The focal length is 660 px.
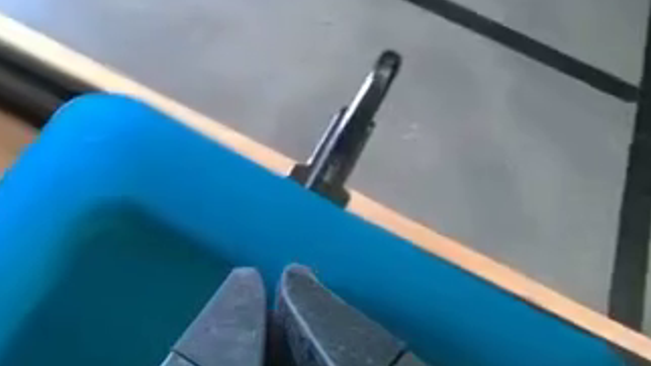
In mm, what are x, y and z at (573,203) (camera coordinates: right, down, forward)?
(523, 44, 1530)

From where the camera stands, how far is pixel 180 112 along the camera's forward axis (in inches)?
10.64

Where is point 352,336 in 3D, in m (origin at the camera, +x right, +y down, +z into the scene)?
(0.003, 0.018, 0.080)

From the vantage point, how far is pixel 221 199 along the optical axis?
0.211 meters

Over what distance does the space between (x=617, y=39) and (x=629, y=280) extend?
2.420 feet

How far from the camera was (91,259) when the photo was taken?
227mm

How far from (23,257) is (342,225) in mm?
99

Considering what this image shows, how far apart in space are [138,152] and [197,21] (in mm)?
1360

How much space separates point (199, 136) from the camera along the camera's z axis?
0.192 m

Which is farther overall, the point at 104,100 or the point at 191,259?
the point at 191,259

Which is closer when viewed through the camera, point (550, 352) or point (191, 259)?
point (550, 352)

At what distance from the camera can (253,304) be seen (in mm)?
88

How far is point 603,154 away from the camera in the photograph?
1640mm

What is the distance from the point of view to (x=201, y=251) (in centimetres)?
23.6

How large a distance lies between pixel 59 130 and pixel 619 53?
6.251ft

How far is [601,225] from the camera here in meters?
1.520

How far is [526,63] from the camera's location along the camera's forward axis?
5.679 feet

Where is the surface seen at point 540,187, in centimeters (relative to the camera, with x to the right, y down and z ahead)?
(45.6, 0.9, 152.6)

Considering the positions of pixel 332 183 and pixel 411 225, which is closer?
pixel 332 183

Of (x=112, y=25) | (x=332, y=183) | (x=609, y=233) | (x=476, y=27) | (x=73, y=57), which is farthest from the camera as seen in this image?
(x=476, y=27)

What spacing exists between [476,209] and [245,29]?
2.123 feet

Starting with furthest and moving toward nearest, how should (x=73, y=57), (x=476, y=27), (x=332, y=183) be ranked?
1. (x=476, y=27)
2. (x=73, y=57)
3. (x=332, y=183)

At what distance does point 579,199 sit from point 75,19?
3.864 ft
